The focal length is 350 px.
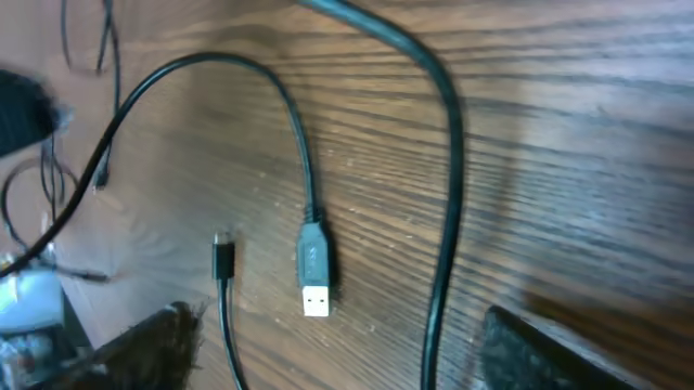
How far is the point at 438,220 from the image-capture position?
4.85 inches

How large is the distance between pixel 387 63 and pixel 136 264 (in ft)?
1.11

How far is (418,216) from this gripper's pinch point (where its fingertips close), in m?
0.05

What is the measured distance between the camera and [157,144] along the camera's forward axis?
29.0 centimetres

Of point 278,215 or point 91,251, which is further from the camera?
point 91,251

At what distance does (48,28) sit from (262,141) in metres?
0.62

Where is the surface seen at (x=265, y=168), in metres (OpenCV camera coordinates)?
(-0.043, -0.013, 0.191)

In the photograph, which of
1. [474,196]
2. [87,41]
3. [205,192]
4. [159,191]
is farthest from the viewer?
[87,41]

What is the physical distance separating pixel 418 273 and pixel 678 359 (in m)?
0.07

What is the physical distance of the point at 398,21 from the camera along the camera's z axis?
128 mm

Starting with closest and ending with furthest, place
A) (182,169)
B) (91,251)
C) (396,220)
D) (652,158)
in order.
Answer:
(652,158), (396,220), (182,169), (91,251)

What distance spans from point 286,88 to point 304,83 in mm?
13

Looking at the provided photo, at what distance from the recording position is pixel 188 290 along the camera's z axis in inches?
10.69

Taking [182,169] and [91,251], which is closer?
[182,169]

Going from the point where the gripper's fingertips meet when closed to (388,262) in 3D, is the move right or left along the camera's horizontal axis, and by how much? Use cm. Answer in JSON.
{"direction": "right", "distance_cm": 1.8}

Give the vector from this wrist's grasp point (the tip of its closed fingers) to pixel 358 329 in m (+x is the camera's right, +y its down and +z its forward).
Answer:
(0.007, 0.025, 0.058)

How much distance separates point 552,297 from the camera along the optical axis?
10.1 cm

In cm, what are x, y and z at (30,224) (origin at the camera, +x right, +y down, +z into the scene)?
(-61.3, 6.2, 68.2)

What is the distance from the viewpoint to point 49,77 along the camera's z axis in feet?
1.96

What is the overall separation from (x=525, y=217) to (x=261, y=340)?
165 mm

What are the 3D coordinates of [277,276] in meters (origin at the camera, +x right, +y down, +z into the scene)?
(-0.036, 0.045, 0.190)

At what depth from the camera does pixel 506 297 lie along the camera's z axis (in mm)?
109

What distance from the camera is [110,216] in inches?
15.95

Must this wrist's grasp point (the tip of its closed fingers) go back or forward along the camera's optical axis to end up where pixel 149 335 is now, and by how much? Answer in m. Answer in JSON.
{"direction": "back", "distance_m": 0.022}

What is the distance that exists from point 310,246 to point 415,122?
70 millimetres

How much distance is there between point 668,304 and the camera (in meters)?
0.08

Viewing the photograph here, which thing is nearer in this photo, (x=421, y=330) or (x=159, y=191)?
(x=421, y=330)
